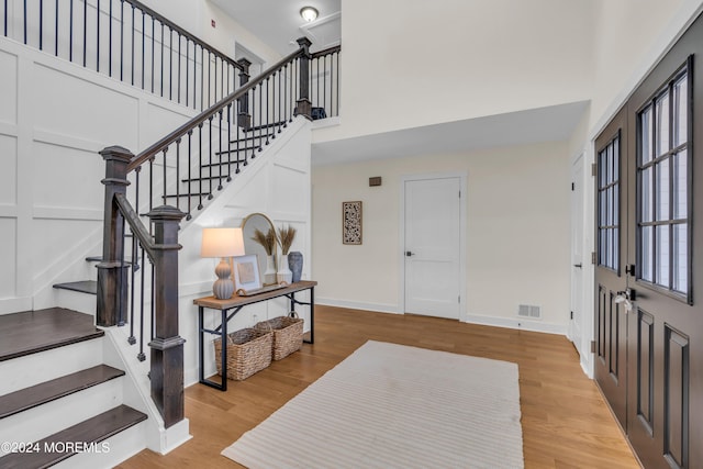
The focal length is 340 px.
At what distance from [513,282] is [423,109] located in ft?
8.23

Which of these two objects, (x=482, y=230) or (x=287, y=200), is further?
(x=482, y=230)

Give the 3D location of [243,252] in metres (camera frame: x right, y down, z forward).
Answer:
(-0.88, 0.14, 2.72)

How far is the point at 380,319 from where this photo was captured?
4.77m

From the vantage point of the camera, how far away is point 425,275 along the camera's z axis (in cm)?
489

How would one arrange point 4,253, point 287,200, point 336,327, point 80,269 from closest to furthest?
point 4,253 → point 80,269 → point 287,200 → point 336,327

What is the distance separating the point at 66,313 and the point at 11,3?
261 cm

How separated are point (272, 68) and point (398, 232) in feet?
9.06

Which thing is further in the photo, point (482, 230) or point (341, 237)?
point (341, 237)

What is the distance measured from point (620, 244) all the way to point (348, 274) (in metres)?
3.81

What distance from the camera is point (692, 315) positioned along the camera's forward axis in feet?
4.21

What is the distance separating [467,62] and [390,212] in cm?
236

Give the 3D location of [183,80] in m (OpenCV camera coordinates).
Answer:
(-2.20, -2.02, 4.39)

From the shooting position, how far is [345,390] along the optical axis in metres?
2.61

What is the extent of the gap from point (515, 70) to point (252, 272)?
303 centimetres

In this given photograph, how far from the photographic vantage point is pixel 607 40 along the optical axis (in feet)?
8.01

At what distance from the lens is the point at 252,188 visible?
3.19m

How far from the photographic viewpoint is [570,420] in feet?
7.26

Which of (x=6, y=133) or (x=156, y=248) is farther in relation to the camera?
(x=6, y=133)

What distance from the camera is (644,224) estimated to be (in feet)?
5.91

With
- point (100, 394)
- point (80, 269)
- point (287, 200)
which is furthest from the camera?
point (287, 200)

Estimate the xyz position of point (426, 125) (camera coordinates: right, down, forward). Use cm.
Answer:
(78, -112, 346)

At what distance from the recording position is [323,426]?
212cm
